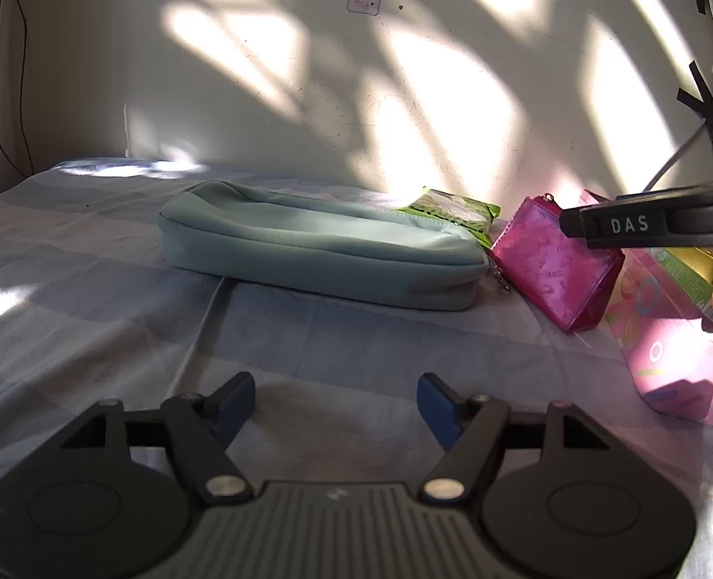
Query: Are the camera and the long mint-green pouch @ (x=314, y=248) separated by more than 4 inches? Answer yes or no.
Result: yes
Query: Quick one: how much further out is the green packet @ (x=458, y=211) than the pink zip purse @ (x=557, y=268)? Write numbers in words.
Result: four inches
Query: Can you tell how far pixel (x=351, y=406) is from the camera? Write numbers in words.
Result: six inches
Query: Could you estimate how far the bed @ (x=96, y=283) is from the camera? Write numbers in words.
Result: eight inches
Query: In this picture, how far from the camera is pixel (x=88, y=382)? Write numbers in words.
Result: five inches
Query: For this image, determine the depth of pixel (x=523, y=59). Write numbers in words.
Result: thirteen inches
